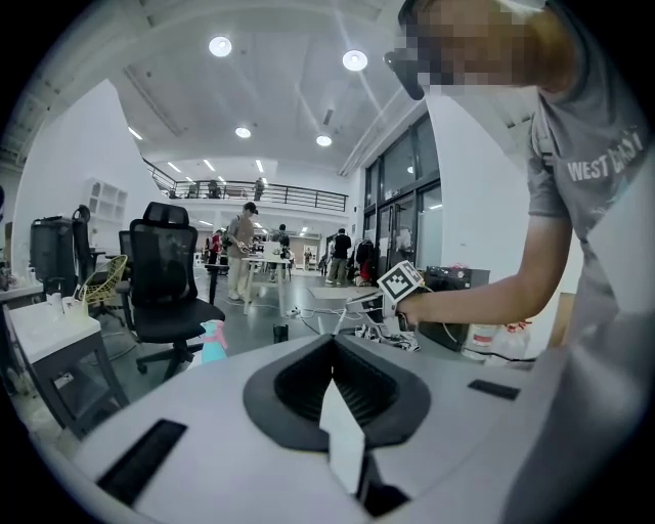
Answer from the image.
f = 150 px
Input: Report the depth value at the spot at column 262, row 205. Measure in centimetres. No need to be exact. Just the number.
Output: 551
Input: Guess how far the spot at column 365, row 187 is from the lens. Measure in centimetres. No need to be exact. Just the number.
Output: 559
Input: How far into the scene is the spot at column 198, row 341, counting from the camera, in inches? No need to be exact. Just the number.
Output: 41
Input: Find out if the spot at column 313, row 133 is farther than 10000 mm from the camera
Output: No
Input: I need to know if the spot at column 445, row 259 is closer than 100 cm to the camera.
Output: No
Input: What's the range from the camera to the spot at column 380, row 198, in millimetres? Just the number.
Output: 4722
